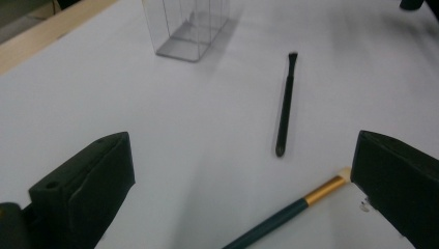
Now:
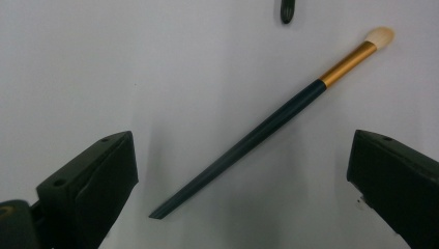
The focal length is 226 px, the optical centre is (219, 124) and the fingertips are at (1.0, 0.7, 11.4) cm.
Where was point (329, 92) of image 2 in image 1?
[311, 211]
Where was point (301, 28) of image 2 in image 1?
[290, 161]
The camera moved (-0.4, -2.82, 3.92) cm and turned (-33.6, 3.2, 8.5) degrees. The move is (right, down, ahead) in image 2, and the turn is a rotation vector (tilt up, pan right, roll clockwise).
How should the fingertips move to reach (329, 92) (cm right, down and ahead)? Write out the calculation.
In image 1: (311, 211)
Lens distortion: small
Without the rotation = (311, 211) rotated by (33.6, -3.2, -8.5) degrees = (295, 61)
Shift in x = 295 − 329 = -34 px
Pixels from centre = 295 − 219 = 76 px
Depth = (focal length × move right − pixels from centre × move ahead) ÷ shift = (226 × (-0.4) − 76 × 3.92) ÷ (-34) = (-90.4 − 297.92) ÷ (-34) = -388.32 ÷ (-34) = 11.4 cm
Right of the camera = (x − centre x) × depth ÷ focal length = (329 − 219) × 11.4 ÷ 226 = 5.5 cm
Down from the camera = (y − centre y) × depth ÷ focal length = (92 − 124) × 11.4 ÷ 226 = -1.6 cm
From the fingertips = (right, down, depth) − fingertips = (5.5, -1.6, 11.4) − (1.0, 0.7, 11.4) = (4.5, -2.3, 0.0) cm
If I closed now, would that point be between the fingertips? no
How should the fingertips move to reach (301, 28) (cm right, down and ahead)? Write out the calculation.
In image 1: (290, 161)
Lens distortion: small
Without the rotation = (290, 161) rotated by (33.6, -3.2, -8.5) degrees = (277, 11)
Shift in x = 277 − 301 = -24 px
Pixels from centre = 277 − 219 = 58 px
Depth = (focal length × move right − pixels from centre × move ahead) ÷ shift = (226 × (-0.4) − 58 × 3.92) ÷ (-24) = (-90.4 − 227.36) ÷ (-24) = -317.76 ÷ (-24) = 13.2 cm
Right of the camera = (x − centre x) × depth ÷ focal length = (301 − 219) × 13.2 ÷ 226 = 4.8 cm
Down from the camera = (y − centre y) × depth ÷ focal length = (28 − 124) × 13.2 ÷ 226 = -5.6 cm
From the fingertips = (right, down, depth) − fingertips = (4.8, -5.6, 13.2) − (1.0, 0.7, 11.4) = (3.8, -6.3, 1.8) cm
If I closed now, would that point be between the fingertips? no
